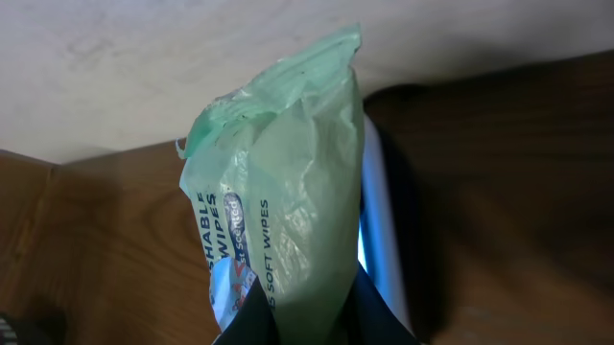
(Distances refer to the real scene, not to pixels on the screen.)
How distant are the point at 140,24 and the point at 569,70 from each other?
0.249 m

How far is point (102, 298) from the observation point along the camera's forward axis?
38.6 centimetres

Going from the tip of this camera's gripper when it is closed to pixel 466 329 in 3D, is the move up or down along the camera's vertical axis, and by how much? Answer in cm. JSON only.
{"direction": "down", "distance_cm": 4.5}

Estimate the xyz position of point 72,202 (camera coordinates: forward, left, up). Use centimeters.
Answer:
(55.9, 42.0, -5.7)

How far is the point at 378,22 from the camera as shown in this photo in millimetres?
162

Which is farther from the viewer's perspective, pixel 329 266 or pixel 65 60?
pixel 65 60

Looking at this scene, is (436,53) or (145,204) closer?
(436,53)

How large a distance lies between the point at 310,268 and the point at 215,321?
23.4 cm

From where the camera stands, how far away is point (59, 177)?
650 mm

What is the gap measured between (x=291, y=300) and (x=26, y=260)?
78.8cm

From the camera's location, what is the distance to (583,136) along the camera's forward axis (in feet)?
0.494

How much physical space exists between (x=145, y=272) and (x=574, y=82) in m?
0.400

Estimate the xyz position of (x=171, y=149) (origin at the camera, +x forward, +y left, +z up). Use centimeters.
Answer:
(39.7, 17.0, 2.7)

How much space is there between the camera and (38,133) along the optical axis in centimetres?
48.7

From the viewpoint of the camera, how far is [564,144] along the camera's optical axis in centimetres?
15.4

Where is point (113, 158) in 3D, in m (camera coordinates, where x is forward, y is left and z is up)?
(0.507, 0.312, 0.021)

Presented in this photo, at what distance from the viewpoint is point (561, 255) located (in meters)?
0.142

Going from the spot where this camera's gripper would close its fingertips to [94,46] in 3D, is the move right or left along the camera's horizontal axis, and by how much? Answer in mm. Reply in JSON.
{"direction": "left", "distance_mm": 155}

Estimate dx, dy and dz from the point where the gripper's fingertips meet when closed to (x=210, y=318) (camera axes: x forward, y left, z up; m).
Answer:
(0.169, 0.079, -0.091)

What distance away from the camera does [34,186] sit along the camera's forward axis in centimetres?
68.4

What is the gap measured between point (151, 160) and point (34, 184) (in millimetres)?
474

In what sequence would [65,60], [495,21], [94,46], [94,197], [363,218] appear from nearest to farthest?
[363,218], [495,21], [94,46], [65,60], [94,197]

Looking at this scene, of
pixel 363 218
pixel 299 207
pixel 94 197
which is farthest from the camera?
pixel 94 197

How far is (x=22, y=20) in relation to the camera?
0.214 m

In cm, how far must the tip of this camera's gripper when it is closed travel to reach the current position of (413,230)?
11.1

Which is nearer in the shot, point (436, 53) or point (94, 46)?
point (436, 53)

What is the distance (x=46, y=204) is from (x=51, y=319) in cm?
29.4
